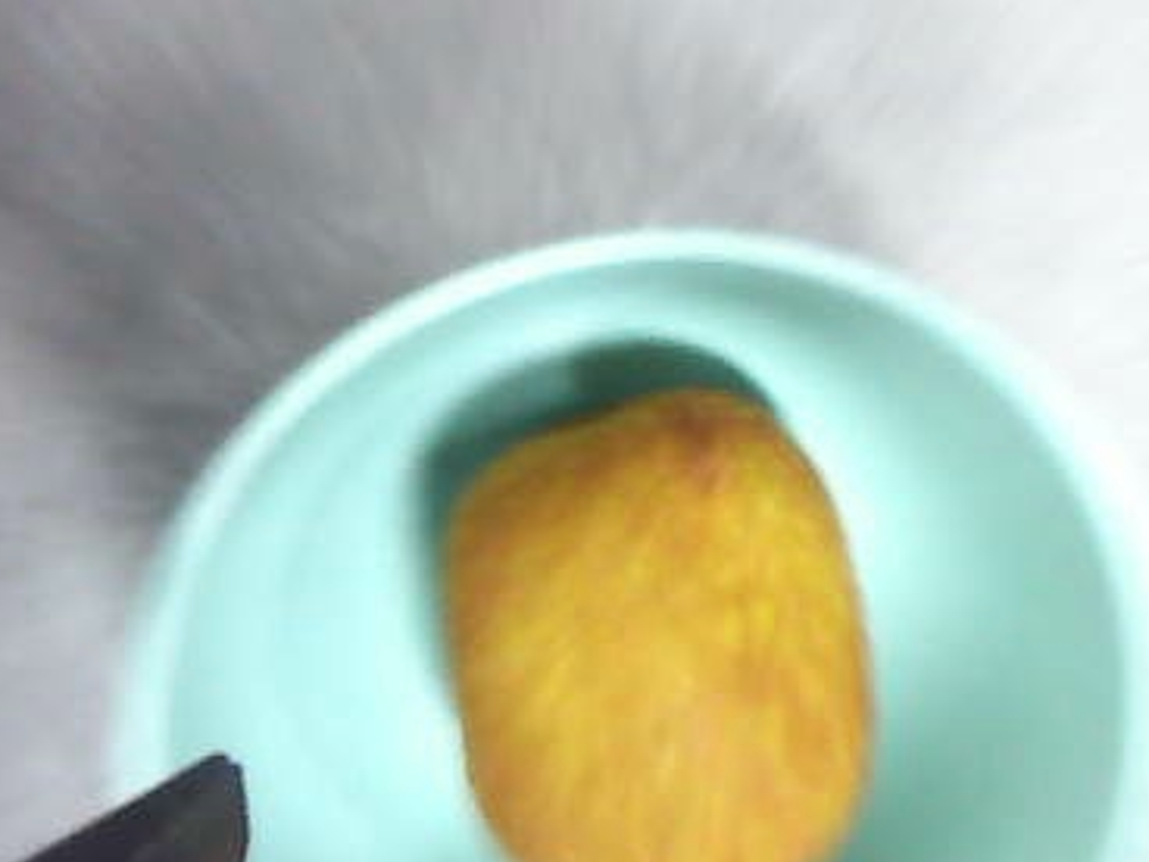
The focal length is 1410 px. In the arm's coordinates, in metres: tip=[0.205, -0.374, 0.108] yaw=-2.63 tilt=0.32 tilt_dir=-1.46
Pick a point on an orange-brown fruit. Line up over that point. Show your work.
Orange-brown fruit: at (660, 648)
Going straight down, the gripper lands at: (706, 669)
Error right in the image ~ -0.005 m
Error up in the image ~ 0.003 m
Image right, in the arm's axes = (cos(yaw), sin(yaw)) = (cos(-2.63), sin(-2.63)) = (-0.872, -0.490)
Image up, in the arm's axes = (-sin(yaw), cos(yaw)) = (0.490, -0.872)
Move = error right * image right + error up * image up = -0.005 * (-0.872, -0.490) + 0.003 * (0.490, -0.872) = (0.006, 0.000) m
New position = tip + move = (0.205, -0.374) + (0.006, 0.000) = (0.211, -0.374) m
Length of the move = sqrt(0.006**2 + 0.000**2) = 0.006 m
Already lined up (within 0.02 m)? 0.006 < 0.02, so yes
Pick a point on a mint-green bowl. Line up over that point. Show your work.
Mint-green bowl: at (1038, 629)
Going straight down, the gripper lands at: (706, 669)
Error right in the image ~ 0.044 m
Error up in the image ~ 0.001 m
Image right, in the arm's axes = (cos(yaw), sin(yaw)) = (cos(-2.63), sin(-2.63)) = (-0.872, -0.490)
Image up, in the arm's axes = (-sin(yaw), cos(yaw)) = (0.490, -0.872)
Move = error right * image right + error up * image up = 0.044 * (-0.872, -0.490) + 0.001 * (0.490, -0.872) = (-0.038, -0.022) m
New position = tip + move = (0.205, -0.374) + (-0.038, -0.022) = (0.167, -0.396) m
Length of the move = sqrt((-0.038)**2 + (-0.022)**2) = 0.044 m
Already lined up (within 0.02 m)? 0.044 >= 0.02, so no
